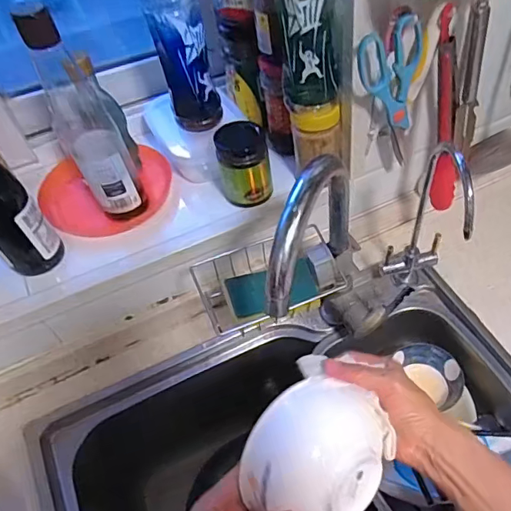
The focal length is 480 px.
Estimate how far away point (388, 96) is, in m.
0.571
